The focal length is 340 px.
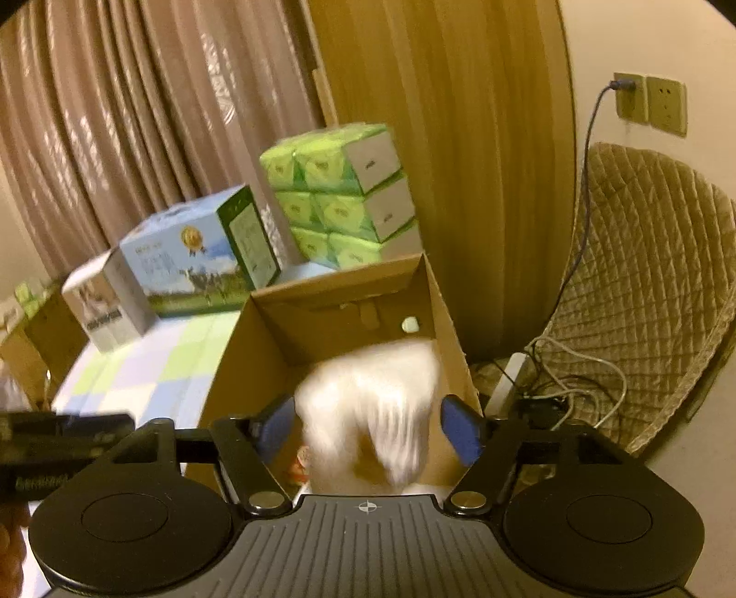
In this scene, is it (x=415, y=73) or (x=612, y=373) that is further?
(x=612, y=373)

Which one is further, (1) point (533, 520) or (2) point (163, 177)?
(2) point (163, 177)

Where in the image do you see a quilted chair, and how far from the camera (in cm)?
(644,285), 43.1 cm

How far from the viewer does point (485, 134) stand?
569 mm

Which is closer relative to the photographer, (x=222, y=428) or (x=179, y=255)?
(x=222, y=428)

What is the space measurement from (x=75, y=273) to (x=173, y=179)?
86.8cm

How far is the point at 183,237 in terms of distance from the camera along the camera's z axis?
522 millimetres

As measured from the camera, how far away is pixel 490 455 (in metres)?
0.073

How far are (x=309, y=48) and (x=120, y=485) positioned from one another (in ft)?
4.779

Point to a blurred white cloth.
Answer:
(373, 414)

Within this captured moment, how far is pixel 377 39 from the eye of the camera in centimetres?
44.9

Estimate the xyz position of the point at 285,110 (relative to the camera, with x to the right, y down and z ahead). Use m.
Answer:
(-0.325, -0.837, 1.185)

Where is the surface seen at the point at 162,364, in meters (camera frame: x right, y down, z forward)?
(-0.368, 0.083, 0.543)

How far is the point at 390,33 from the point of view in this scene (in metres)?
0.443

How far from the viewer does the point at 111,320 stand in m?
0.583

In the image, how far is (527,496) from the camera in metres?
0.055

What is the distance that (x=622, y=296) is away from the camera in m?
0.495

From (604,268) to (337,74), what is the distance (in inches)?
23.46

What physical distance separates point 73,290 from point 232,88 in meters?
1.007
